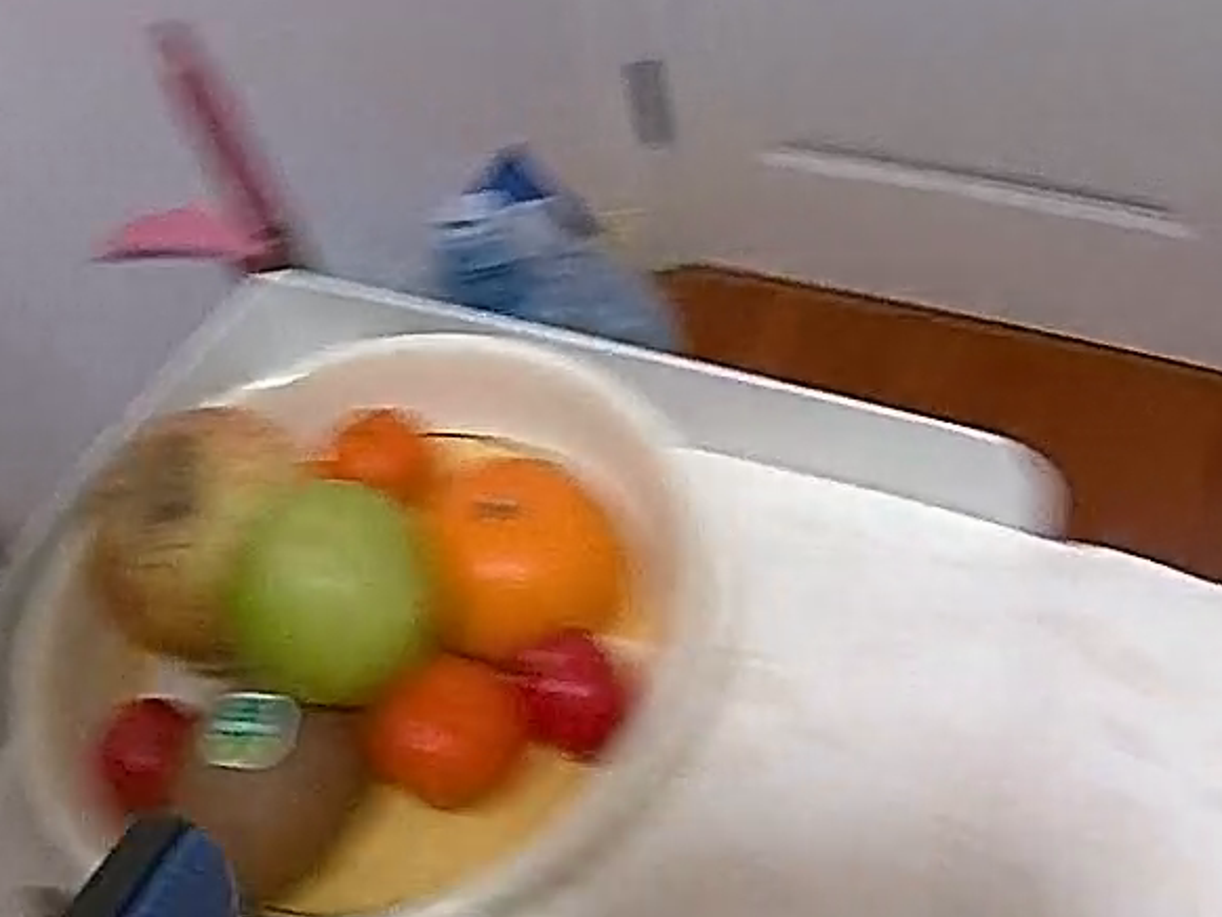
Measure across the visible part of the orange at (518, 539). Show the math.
Physical span ~ 4.7 cm
Edges: (496, 458), (545, 637)
Span in the image = sqrt((545 - 496)**2 + (637 - 458)**2) = 186 px
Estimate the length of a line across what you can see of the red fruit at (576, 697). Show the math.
Physical span ~ 2.9 cm
Edges: (554, 633), (597, 754)
Span in the image = sqrt((597 - 554)**2 + (754 - 633)**2) = 128 px
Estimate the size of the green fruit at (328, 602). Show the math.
Physical span ~ 5.0 cm
Edges: (328, 480), (328, 703)
Span in the image = 703 - 480 = 223 px
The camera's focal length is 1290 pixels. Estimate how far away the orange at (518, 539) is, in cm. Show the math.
Distance = focal length * physical span / span in the image = 1290 * 4.7 / 186 = 32.6 cm
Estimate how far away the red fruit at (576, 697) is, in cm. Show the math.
Distance = focal length * physical span / span in the image = 1290 * 2.9 / 128 = 29.2 cm
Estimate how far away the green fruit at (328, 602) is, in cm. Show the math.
Distance = focal length * physical span / span in the image = 1290 * 5.0 / 223 = 28.9 cm
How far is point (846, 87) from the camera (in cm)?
130.0
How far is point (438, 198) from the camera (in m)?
1.217
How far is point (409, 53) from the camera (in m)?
1.112
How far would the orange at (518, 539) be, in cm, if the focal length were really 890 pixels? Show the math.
Distance = focal length * physical span / span in the image = 890 * 4.7 / 186 = 22.5 cm
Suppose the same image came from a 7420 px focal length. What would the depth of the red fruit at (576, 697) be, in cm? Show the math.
Distance = focal length * physical span / span in the image = 7420 * 2.9 / 128 = 168.1 cm
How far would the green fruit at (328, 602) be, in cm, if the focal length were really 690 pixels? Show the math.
Distance = focal length * physical span / span in the image = 690 * 5.0 / 223 = 15.5 cm
